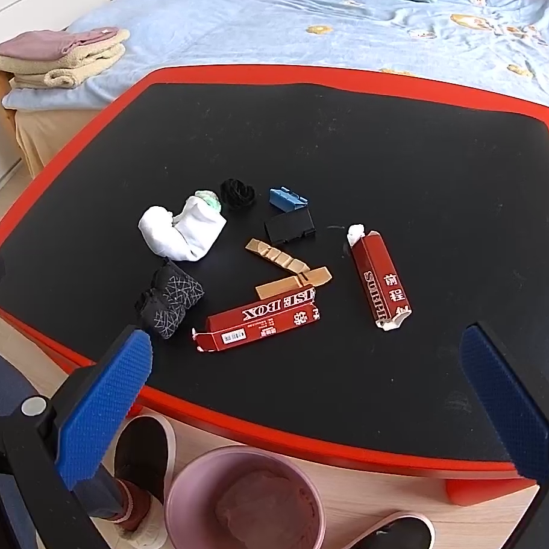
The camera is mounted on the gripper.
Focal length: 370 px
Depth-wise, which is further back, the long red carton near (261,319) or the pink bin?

The pink bin.

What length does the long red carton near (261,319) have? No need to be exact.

4 inches.

